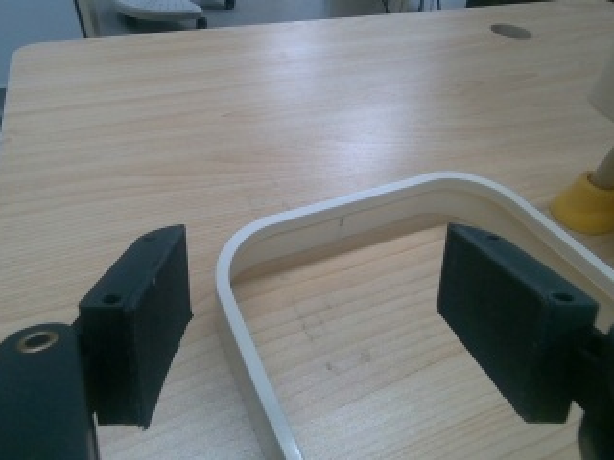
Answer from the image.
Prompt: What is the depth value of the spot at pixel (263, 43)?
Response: 434 millimeters.

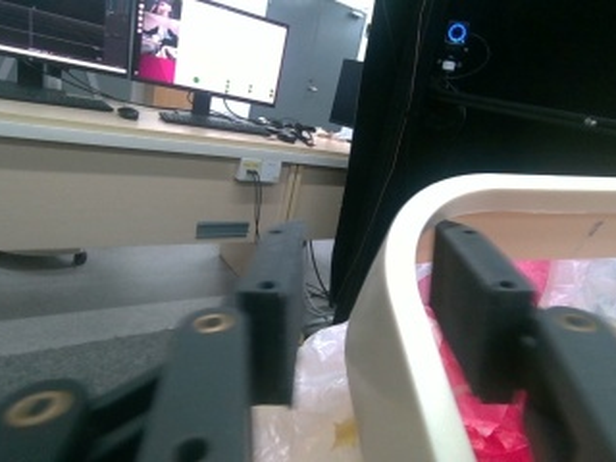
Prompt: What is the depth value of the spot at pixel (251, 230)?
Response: 1653 millimeters.

